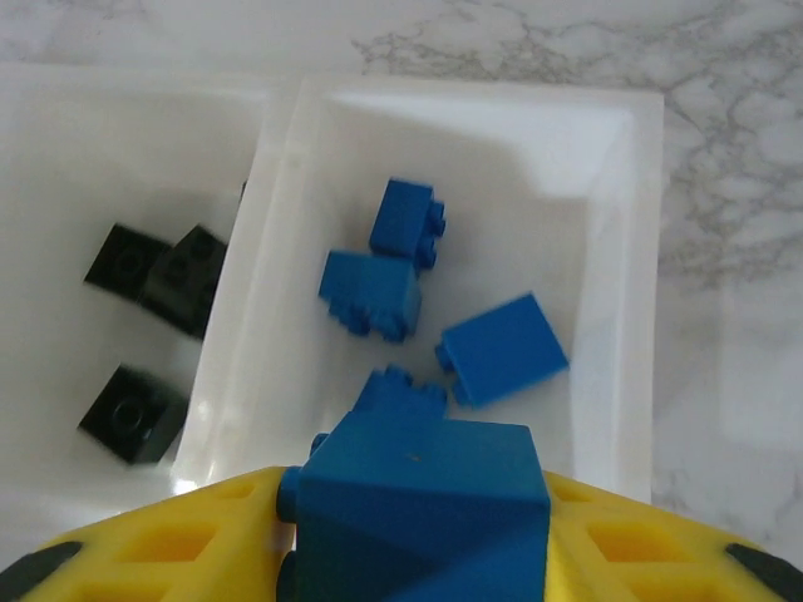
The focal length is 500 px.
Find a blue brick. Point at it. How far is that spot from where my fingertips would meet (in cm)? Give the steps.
Where the fingertips would meet: pixel (404, 495), depth ≈ 9.3 cm
Blue brick: pixel (417, 483), depth ≈ 7.5 cm
Ahead = object depth − fingertip depth = 7.5 − 9.3 = -1.8 cm
Right of the fingertips ≈ 0.2 cm
Down from the fingertips ≈ -0.9 cm
Distance = √(ahead² + right² + down²) = √((-1.8)² + 0.2² + (-0.9)²) = 2.0 cm
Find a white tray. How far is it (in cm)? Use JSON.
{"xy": [635, 289], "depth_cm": 14.1}
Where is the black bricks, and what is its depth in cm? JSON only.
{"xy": [132, 411], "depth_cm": 20.7}
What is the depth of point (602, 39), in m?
0.25
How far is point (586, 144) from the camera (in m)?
0.17
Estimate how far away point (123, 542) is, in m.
0.06
